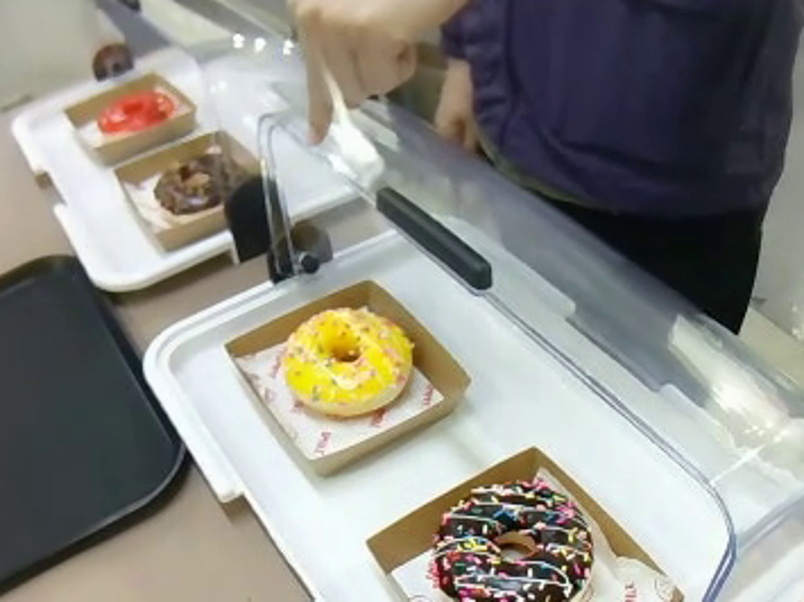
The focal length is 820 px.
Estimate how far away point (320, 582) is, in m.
0.489
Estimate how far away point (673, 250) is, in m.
0.774
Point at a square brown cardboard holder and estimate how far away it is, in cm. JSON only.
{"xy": [438, 365], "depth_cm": 58.8}
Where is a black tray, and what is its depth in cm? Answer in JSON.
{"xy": [14, 437], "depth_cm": 59.1}
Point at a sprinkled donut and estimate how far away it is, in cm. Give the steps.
Pixel: (512, 546)
Edges: (435, 553), (592, 553)
Size in pixels = 592 - 435 = 157 px
Real size: about 9.0 cm
Distance from the camera = focal length * real size / size in pixels = 820 * 9.0 / 157 = 47.0 cm
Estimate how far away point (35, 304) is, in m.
0.702
